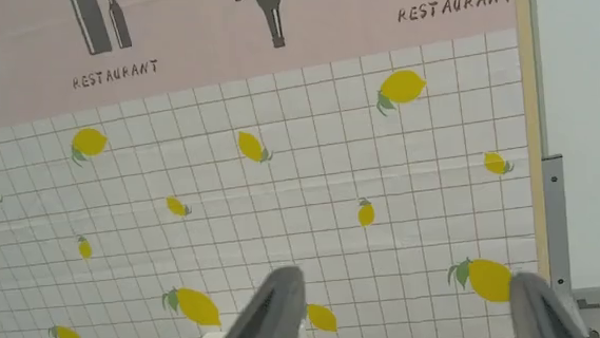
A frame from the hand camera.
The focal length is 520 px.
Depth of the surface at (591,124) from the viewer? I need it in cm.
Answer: From the viewpoint of this photo, the surface at (591,124) is 91.5 cm away.
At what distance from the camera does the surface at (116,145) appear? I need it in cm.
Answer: The surface at (116,145) appears at a camera distance of 102.5 cm.
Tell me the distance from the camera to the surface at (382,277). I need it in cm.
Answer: Looking through the camera, the surface at (382,277) is about 91.9 cm away.
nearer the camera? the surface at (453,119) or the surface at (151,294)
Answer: The nearer to the camera, of the surface at (453,119) and the surface at (151,294), is the surface at (453,119).
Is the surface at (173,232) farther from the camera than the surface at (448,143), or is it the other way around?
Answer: Out of the surface at (173,232) and the surface at (448,143), the one further from the camera is the surface at (173,232).
